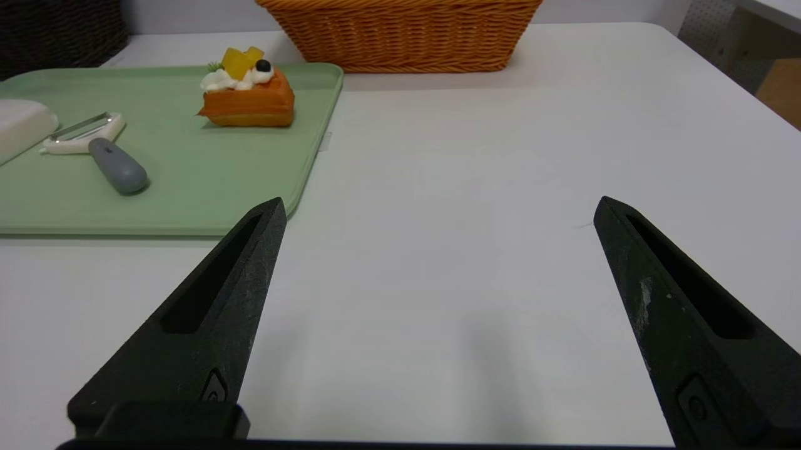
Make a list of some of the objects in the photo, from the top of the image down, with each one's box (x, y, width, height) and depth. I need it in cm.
- orange wicker basket: [255, 0, 288, 72]; 41.5 cm
- green cutting board: [0, 63, 342, 173]; 31.5 cm
- white plastic object: [0, 99, 58, 66]; 35.0 cm
- white plastic object: [40, 112, 85, 42]; 35.9 cm
- vegetable peeler: [40, 112, 108, 82]; 34.0 cm

